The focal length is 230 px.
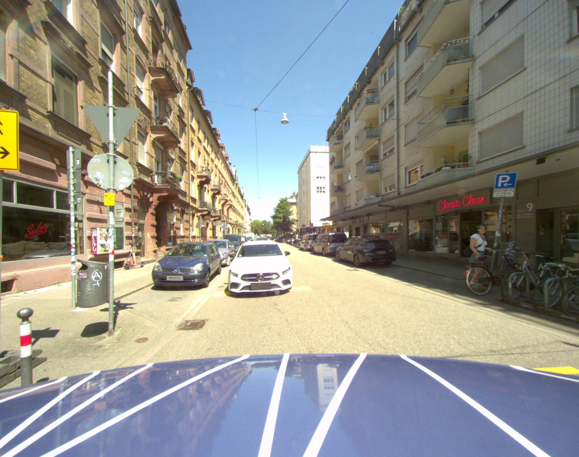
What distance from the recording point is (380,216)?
1956cm

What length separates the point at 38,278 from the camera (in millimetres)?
6359

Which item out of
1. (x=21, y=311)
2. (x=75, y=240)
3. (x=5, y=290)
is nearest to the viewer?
(x=21, y=311)

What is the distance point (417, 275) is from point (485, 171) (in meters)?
5.31

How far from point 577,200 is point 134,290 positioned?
1408 centimetres

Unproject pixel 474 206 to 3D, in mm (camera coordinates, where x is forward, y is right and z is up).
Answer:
(10699, 8573, 973)

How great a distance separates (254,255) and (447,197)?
10.7 m

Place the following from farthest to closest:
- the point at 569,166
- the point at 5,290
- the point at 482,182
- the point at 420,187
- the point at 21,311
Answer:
1. the point at 420,187
2. the point at 482,182
3. the point at 569,166
4. the point at 5,290
5. the point at 21,311

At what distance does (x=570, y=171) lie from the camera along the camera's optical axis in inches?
286

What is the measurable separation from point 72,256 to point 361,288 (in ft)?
32.4

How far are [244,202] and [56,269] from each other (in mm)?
67603

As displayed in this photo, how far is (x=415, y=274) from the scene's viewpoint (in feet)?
31.1

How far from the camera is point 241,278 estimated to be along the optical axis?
569 cm

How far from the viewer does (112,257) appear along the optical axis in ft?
31.0

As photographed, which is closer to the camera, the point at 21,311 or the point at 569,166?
the point at 21,311

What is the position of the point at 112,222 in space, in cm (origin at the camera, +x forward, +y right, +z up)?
(978, -767, 23)

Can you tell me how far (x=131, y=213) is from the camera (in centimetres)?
1111

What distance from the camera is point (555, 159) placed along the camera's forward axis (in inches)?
251

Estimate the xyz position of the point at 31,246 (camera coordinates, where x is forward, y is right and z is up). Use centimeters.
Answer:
(738, -852, -61)

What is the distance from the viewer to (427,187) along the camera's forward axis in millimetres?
12184

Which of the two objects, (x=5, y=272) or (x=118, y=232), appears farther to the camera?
(x=118, y=232)

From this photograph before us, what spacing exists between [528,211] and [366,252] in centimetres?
593

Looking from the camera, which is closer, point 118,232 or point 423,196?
point 118,232
